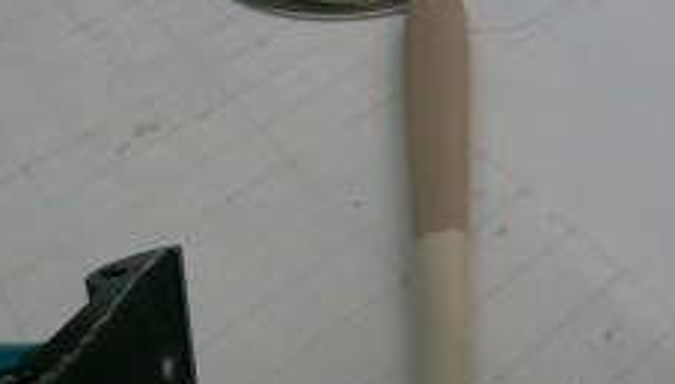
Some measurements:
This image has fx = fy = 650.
What's the z-distance of the spatula located at (x=444, y=302) from the camera? Around 17.2 centimeters
What is the direct line distance between the spot at (x=108, y=314) and the spot at (x=25, y=156)? Around 17.3 centimeters
For this photo, is the spot at (x=242, y=194) or the spot at (x=108, y=314) closer to the camera? The spot at (x=108, y=314)
What's the spatial distance between the spot at (x=289, y=159) and the spatula located at (x=444, y=302)? Around 7.3 centimeters
Measure the straight-line distance from the spot at (x=557, y=153) to the spot at (x=527, y=46). Around 5.2 centimeters
Is distance camera to the spot at (x=373, y=165) smaller than 40 centimeters? True or false? True
